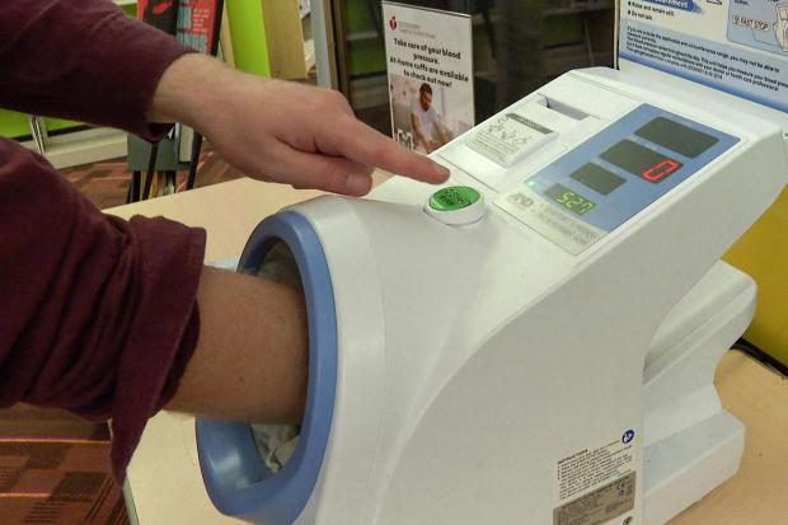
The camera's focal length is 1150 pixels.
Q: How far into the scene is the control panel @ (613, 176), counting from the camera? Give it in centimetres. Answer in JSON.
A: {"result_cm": 90.3}
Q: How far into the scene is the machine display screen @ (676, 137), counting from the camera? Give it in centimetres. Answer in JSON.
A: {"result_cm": 91.6}
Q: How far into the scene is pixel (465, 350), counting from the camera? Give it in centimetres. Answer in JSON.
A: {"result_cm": 80.2}
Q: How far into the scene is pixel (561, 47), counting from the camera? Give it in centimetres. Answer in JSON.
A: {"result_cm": 136.0}
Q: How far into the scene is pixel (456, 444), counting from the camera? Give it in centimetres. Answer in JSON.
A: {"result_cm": 81.7}
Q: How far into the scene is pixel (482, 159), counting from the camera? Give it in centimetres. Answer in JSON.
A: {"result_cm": 97.2}
